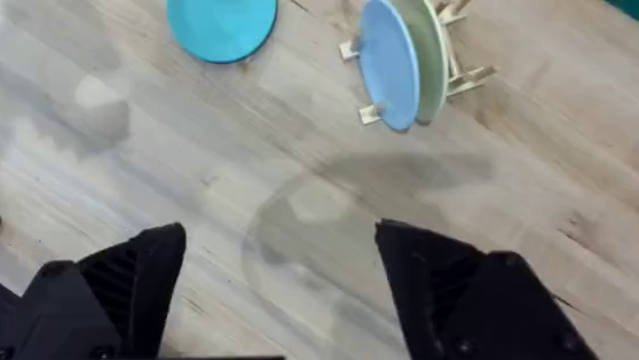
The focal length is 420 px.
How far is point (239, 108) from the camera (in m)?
0.45
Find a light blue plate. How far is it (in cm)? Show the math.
Pixel: (220, 28)
Edge pixels: (172, 31), (270, 31)
Apparent span = 270 − 172 = 98 px
True span ≈ 10.3 cm
Depth = focal length × true span ÷ apparent span = 420 × 10.3 ÷ 98 = 44.1 cm
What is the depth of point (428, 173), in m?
0.44
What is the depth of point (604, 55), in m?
0.41
